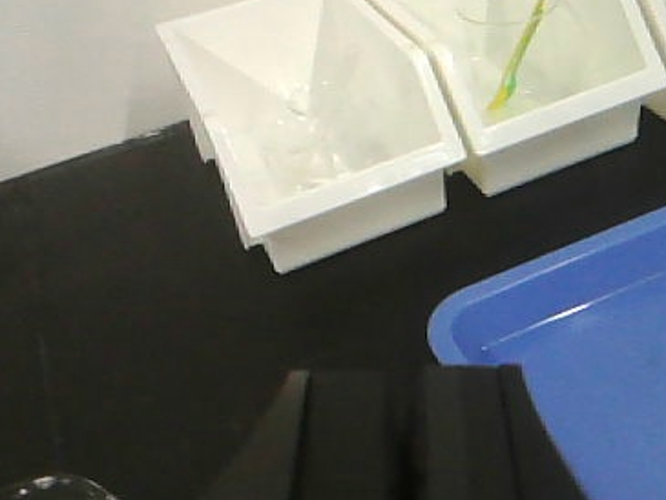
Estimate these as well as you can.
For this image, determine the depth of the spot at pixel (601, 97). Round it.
around 61 centimeters
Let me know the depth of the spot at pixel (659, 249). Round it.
around 54 centimeters
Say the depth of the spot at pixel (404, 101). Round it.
around 63 centimeters
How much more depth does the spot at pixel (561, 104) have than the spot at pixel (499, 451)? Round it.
around 51 centimeters
